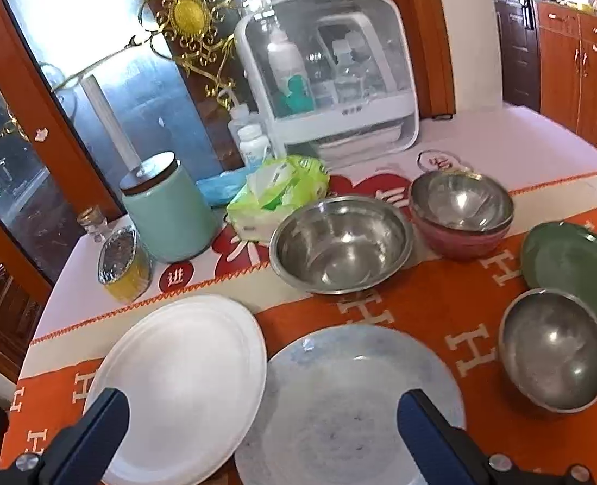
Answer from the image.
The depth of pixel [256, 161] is 21.3 inches.
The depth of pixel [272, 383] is 10.4 inches.
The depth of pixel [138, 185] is 15.3 inches.
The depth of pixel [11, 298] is 39.5 inches.
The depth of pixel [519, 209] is 15.2 inches.
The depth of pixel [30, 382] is 13.5 inches.
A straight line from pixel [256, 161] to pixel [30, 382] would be 20.1 inches long.
